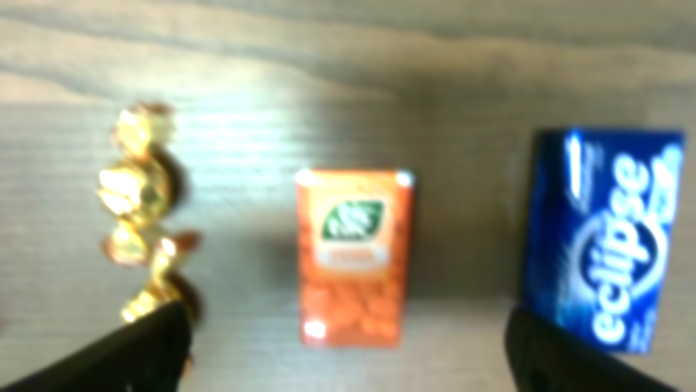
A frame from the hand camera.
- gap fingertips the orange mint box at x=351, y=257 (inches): 1.1
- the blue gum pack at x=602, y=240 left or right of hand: right
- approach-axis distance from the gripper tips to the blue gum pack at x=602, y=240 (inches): 1.1
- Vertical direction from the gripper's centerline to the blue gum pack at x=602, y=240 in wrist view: up
